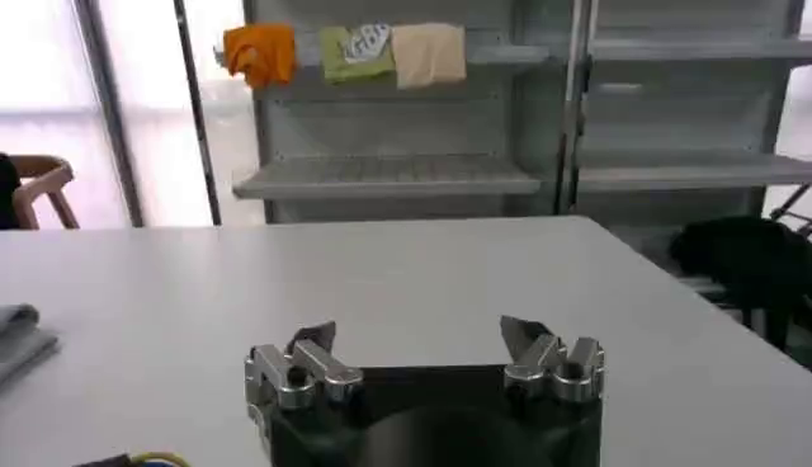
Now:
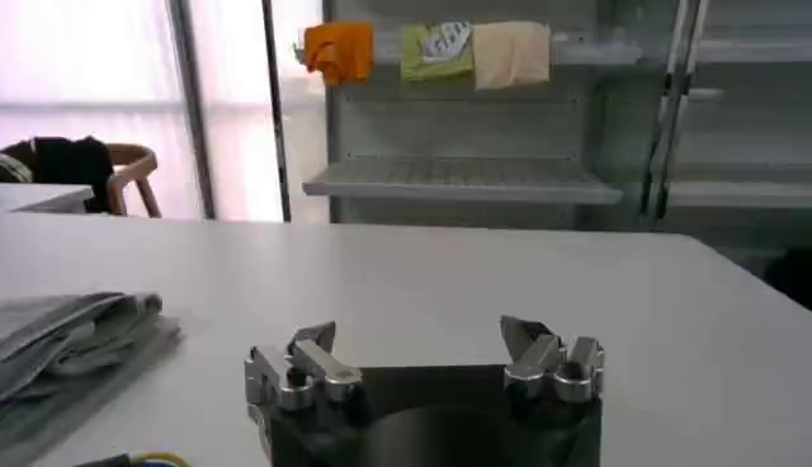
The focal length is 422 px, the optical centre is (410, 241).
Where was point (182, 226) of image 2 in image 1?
[98, 237]
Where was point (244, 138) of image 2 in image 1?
[168, 145]
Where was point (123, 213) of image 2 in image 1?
[33, 227]
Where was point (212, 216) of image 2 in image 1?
[139, 224]
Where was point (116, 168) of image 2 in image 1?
[23, 181]
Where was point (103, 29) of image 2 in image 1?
out of view
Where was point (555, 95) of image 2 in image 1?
[476, 92]
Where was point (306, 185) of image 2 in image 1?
[237, 189]
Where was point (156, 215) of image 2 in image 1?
[74, 226]
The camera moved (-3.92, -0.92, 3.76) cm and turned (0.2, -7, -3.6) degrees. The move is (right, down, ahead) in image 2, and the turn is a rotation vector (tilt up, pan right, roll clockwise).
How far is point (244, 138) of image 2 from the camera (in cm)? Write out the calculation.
Same point in image 1: (168, 145)
Lens distortion: small
With the camera's turn undone = (168, 145) rotated by (-0.2, 7, 3.6) degrees = (238, 139)
Parallax in x = 238 - 244 = -6 px, too small to triangulate
Estimated depth ≈ 185.2 cm
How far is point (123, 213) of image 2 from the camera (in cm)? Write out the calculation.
Same point in image 1: (33, 227)
Lens distortion: small
With the camera's turn undone = (33, 227) rotated by (-0.2, 7, 3.6) degrees = (118, 210)
Parallax in x = 118 - 123 = -5 px, too small to triangulate
Estimated depth ≈ 145.9 cm
